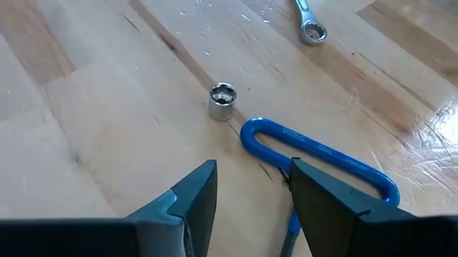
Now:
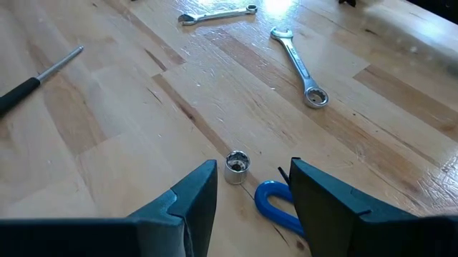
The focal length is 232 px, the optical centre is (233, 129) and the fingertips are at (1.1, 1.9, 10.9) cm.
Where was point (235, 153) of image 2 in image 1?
[220, 86]
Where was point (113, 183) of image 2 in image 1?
[85, 116]
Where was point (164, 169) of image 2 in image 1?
[143, 104]
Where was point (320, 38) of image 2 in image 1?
out of view
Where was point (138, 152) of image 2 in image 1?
[113, 84]
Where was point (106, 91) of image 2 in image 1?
[72, 14]
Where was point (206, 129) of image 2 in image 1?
[190, 62]
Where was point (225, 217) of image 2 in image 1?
[209, 154]
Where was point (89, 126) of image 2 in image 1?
[54, 54]
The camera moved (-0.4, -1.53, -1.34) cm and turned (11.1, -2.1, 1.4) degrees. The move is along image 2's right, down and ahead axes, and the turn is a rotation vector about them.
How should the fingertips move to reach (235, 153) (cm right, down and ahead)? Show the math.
In image 1: (220, 86)
Lens distortion: small
Without the rotation = (220, 86) rotated by (-11.1, 2.1, -1.4) degrees = (228, 132)
Shift in y = 132 − 153 = -21 px
Pixels from centre = 132 − 129 = 3 px
Depth = (focal length × move down − pixels from centre × move ahead) ÷ shift = (232 × (-1.53) − 3 × (-1.34)) ÷ (-21) = (-354.96 − (-4.02)) ÷ (-21) = -350.94 ÷ (-21) = 16.7 cm
Right of the camera = (x − centre x) × depth ÷ focal length = (235 − 233) × 16.7 ÷ 232 = 0.1 cm
Down from the camera = (y − centre y) × depth ÷ focal length = (153 − 129) × 16.7 ÷ 232 = 1.7 cm
From the fingertips = (right, down, depth) − fingertips = (0.1, 1.7, 16.7) − (1.1, 1.9, 10.9) = (-1.0, -0.2, 5.8) cm
Between the fingers? no
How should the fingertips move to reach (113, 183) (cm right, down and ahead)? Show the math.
In image 1: (85, 116)
Lens distortion: small
Without the rotation = (85, 116) rotated by (-11.1, 2.1, -1.4) degrees = (96, 164)
Shift in y = 164 − 183 = -19 px
Pixels from centre = 164 − 129 = 35 px
Depth = (focal length × move down − pixels from centre × move ahead) ÷ shift = (232 × (-1.53) − 35 × (-1.34)) ÷ (-19) = (-354.96 − (-46.9)) ÷ (-19) = -308.06 ÷ (-19) = 16.2 cm
Right of the camera = (x − centre x) × depth ÷ focal length = (113 − 233) × 16.2 ÷ 232 = -8.4 cm
Down from the camera = (y − centre y) × depth ÷ focal length = (183 − 129) × 16.2 ÷ 232 = 3.8 cm
From the fingertips = (right, down, depth) − fingertips = (-8.4, 3.8, 16.2) − (1.1, 1.9, 10.9) = (-9.5, 1.9, 5.3) cm
Between the fingers? no
